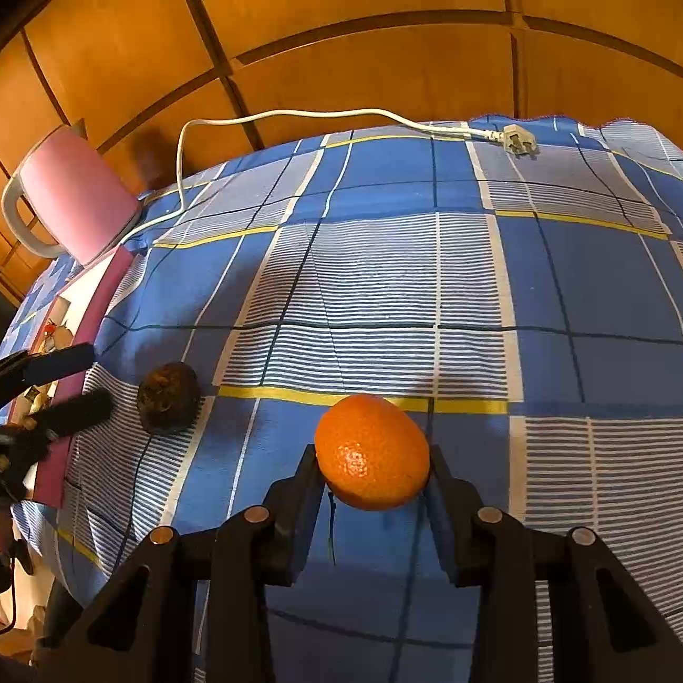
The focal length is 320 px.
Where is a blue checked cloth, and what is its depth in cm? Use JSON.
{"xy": [562, 315], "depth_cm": 16.0}
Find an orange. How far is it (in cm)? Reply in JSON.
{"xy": [372, 452], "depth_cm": 9.3}
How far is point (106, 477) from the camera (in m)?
0.16
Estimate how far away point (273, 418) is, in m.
0.16
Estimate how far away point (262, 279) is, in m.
0.22
